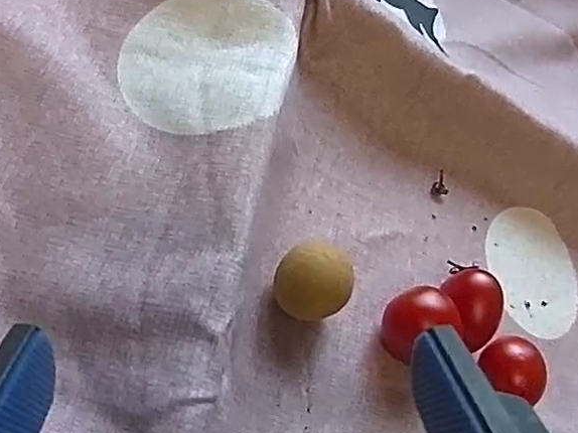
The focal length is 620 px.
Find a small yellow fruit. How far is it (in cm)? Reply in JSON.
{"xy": [314, 280], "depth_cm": 19.0}
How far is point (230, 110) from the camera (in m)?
0.201
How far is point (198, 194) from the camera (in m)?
0.181
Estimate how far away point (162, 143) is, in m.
0.196
